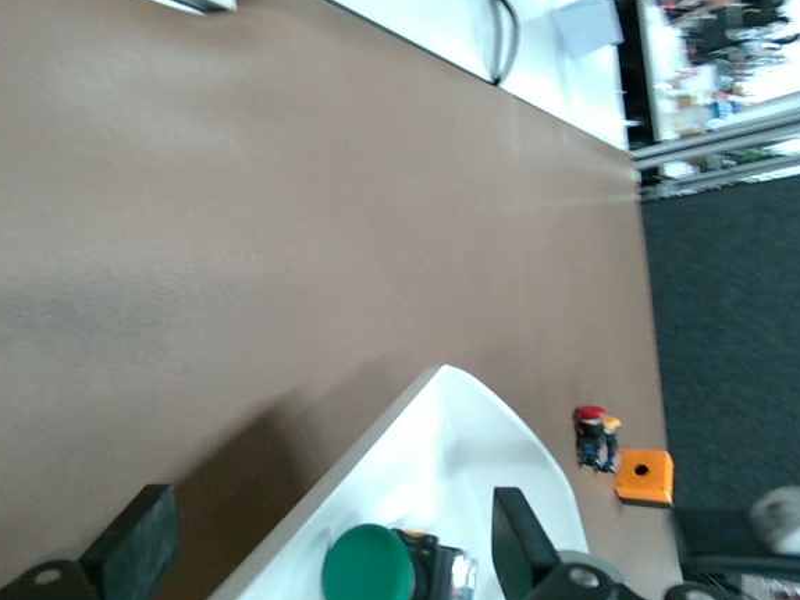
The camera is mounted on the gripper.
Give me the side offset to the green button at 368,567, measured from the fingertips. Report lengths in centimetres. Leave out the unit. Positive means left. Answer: -1.0
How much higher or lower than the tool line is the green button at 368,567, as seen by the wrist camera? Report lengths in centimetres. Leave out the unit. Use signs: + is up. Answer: -4.6
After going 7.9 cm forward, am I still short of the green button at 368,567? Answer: Nope.
